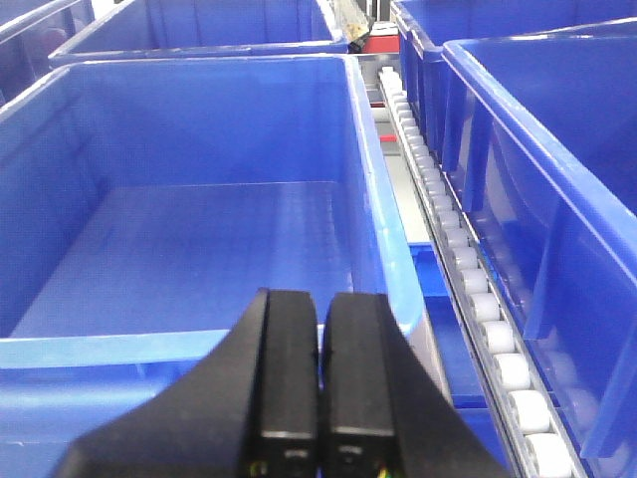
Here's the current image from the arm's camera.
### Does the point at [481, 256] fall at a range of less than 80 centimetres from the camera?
Yes.

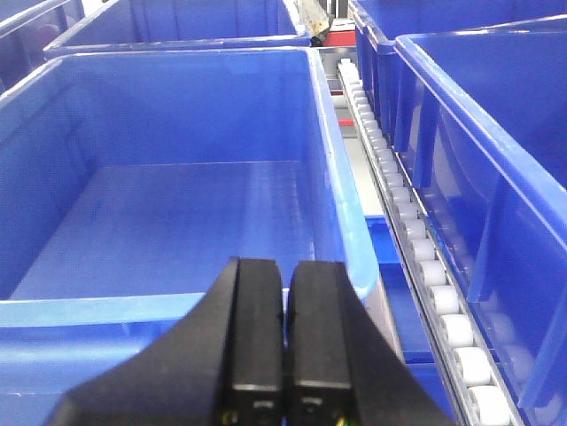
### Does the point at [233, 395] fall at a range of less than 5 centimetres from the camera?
No.

